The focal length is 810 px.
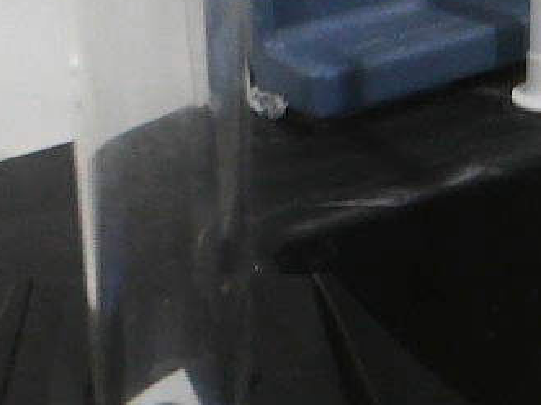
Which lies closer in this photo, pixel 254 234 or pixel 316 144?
pixel 254 234

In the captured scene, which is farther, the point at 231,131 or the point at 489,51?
the point at 489,51

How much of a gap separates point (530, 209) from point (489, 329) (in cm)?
8.0

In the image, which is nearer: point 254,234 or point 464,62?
point 254,234

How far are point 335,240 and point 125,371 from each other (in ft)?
1.256

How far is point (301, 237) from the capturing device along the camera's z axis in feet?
1.539

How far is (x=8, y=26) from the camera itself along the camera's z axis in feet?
1.854

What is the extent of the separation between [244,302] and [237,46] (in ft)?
0.101

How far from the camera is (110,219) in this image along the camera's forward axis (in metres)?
0.089

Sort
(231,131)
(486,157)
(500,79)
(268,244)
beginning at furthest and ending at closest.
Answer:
(500,79) → (486,157) → (268,244) → (231,131)

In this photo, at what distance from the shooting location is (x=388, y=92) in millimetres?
575

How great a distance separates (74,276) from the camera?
0.458 m

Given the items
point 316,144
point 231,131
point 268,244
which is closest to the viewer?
point 231,131

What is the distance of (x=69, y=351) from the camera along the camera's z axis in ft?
0.319

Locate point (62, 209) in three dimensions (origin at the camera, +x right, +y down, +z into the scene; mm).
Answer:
(-137, 6, 528)

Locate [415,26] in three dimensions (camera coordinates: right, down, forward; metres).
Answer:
(0.108, -0.131, 0.611)

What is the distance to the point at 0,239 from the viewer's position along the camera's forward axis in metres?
0.502

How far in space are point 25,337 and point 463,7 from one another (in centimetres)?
58.9

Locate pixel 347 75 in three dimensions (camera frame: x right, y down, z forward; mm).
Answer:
(53, -87, 559)

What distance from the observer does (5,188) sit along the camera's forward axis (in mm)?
564

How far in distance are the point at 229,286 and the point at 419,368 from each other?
0.022m

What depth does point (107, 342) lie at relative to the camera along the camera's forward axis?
0.093 metres

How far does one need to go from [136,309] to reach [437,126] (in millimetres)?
496
